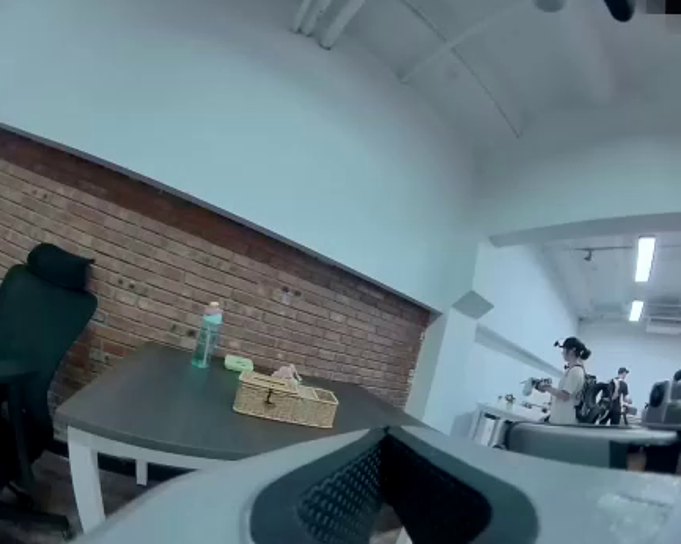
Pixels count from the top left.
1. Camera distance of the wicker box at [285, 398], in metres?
Maybe 0.645 metres.
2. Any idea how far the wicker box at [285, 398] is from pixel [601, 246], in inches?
Approximately 158.5 inches.
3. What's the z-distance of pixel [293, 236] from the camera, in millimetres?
Close to 1240 millimetres.
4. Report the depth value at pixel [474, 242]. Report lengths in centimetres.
169.3 centimetres, roughly.
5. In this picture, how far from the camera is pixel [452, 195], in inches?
Maybe 73.6 inches.
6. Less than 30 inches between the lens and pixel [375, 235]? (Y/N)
N.
